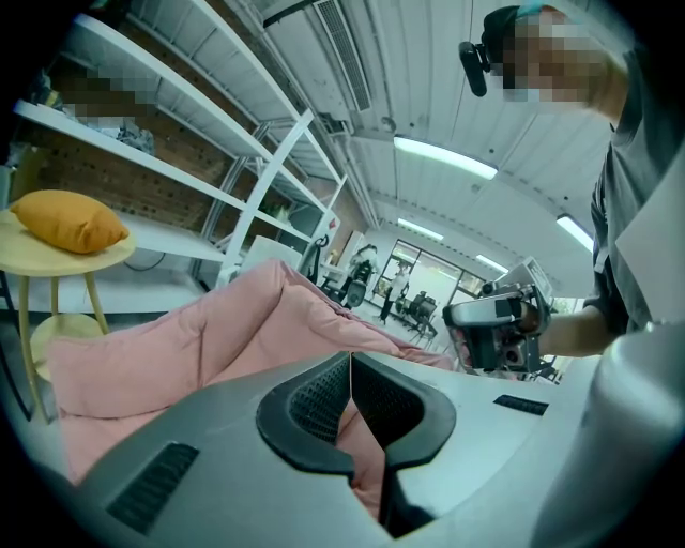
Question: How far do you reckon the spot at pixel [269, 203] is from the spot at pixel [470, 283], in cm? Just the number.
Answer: 585.7

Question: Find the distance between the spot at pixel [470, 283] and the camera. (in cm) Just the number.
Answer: 456.8

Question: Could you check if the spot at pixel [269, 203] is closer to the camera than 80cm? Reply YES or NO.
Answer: NO

